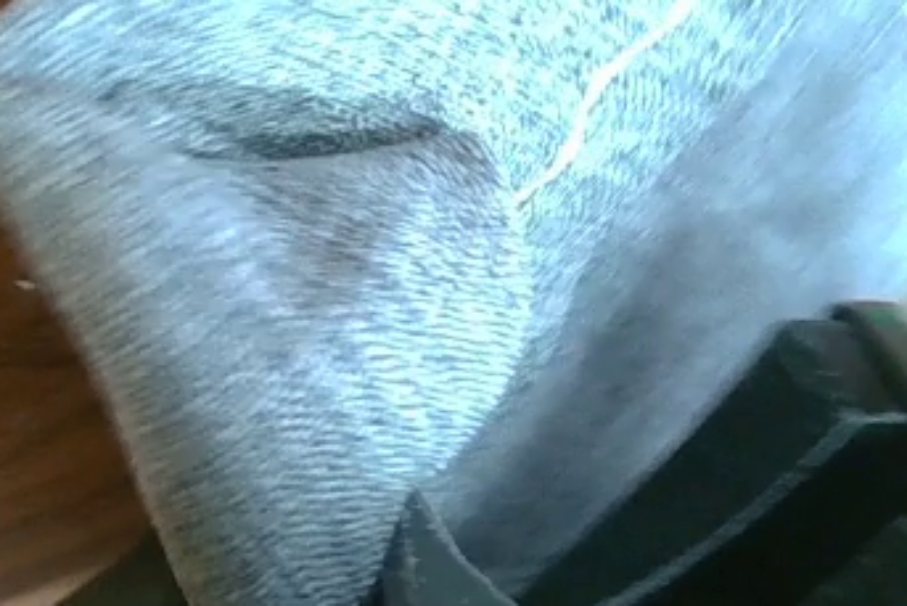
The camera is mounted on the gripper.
Operator: which way to nudge the arm for the cloth at pixel 419,160, left or right
Robot: right
